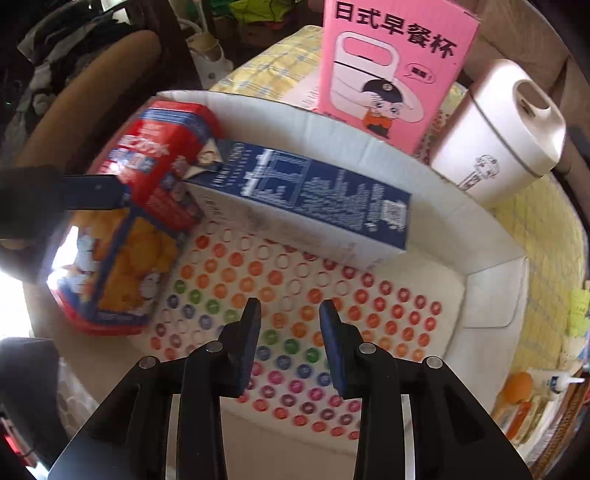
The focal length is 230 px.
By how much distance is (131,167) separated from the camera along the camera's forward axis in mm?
102

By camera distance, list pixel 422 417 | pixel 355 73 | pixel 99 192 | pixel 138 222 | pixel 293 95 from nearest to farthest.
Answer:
pixel 422 417 < pixel 99 192 < pixel 138 222 < pixel 355 73 < pixel 293 95

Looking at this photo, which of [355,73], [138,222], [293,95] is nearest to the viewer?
[138,222]

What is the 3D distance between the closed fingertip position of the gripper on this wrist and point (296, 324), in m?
0.02

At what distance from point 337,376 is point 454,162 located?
0.18m

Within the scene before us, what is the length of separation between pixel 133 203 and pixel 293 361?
0.458ft

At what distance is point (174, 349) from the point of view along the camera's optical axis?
0.14m

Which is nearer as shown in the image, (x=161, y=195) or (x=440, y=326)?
(x=161, y=195)

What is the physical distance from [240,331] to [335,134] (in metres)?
0.11

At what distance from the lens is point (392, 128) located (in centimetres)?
15.8

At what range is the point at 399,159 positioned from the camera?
10.5cm

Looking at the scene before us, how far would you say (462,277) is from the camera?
0.14m

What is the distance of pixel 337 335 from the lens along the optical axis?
8.7 centimetres

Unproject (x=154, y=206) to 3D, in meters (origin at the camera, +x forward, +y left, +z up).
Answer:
(0.114, 0.079, 0.022)

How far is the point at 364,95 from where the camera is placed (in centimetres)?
14.4

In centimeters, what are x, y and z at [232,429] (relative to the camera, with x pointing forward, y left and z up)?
(12.0, 4.1, -13.3)

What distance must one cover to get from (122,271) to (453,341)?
0.776 ft

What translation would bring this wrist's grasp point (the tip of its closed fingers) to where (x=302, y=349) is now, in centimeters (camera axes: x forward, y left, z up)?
(1.2, -0.8, -3.3)

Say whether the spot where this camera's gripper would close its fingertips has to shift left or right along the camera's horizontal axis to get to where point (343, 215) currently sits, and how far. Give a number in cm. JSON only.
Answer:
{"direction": "right", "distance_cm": 2.6}

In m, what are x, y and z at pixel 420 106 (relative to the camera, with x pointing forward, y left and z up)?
(0.123, -0.096, 0.102)

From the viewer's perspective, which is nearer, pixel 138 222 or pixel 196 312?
pixel 138 222

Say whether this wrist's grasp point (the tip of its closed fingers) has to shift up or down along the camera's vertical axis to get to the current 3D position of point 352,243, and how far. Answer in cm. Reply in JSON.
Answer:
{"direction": "up", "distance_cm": 3.7}

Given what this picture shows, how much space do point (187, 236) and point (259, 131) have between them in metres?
0.09

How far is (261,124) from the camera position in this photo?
13.0 cm

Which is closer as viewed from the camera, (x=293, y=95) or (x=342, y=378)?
(x=342, y=378)

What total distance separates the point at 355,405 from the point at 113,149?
0.25m

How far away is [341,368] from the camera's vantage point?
0.231ft
